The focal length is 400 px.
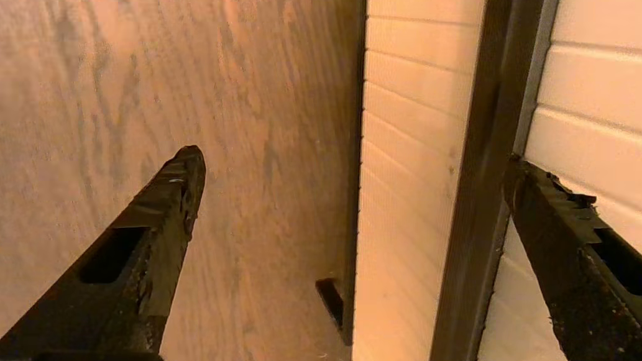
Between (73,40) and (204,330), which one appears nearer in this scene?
(73,40)

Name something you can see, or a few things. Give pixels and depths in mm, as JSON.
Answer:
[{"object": "handle strip", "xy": [491, 148], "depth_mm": 155}]

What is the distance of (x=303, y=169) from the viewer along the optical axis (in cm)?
43.8

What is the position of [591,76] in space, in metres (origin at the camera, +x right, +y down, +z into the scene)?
(0.083, -0.032, 0.121)

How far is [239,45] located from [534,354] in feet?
1.07

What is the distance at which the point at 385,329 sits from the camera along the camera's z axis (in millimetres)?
310

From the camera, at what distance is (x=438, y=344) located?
206 mm

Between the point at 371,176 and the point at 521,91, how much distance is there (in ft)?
0.54

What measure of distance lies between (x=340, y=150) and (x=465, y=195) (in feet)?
0.92

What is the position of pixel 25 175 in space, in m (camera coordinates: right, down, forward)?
(-0.258, -0.004, 0.344)

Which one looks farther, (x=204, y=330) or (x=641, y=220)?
(x=204, y=330)

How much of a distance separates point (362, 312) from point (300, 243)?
0.453ft

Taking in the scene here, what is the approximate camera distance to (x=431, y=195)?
0.732ft

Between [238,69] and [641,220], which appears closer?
[641,220]

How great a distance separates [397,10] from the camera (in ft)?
0.76

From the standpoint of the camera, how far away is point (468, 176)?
166 millimetres

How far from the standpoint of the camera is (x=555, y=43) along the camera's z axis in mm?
132

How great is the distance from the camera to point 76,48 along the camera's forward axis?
32.2 centimetres
